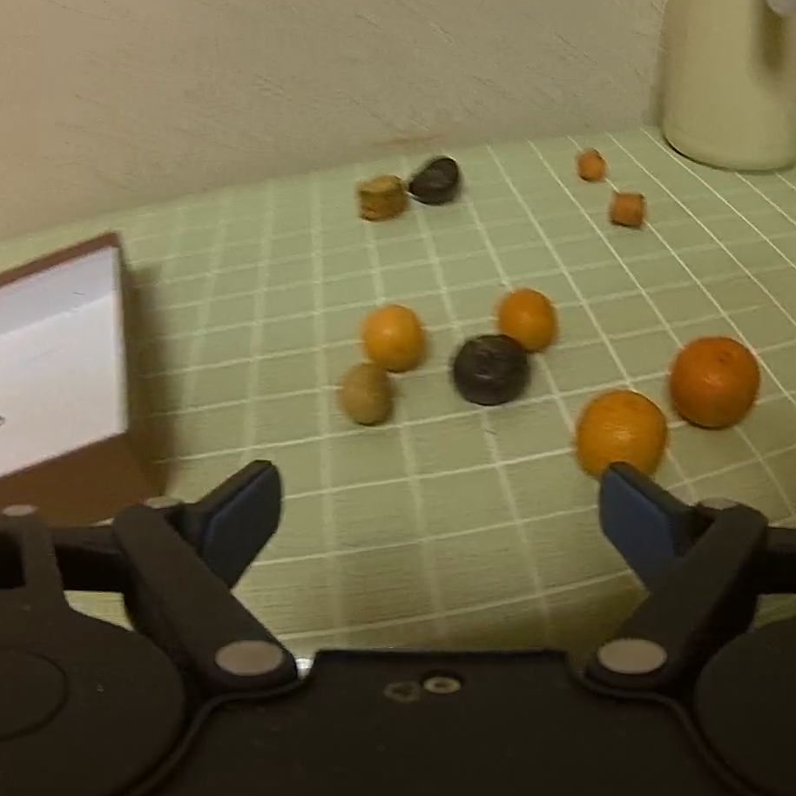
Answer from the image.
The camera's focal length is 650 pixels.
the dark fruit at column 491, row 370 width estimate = 3.9 centimetres
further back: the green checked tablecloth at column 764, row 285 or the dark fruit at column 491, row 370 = The green checked tablecloth
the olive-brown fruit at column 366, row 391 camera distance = 29.4 centimetres
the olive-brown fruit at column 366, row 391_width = 2.7 centimetres
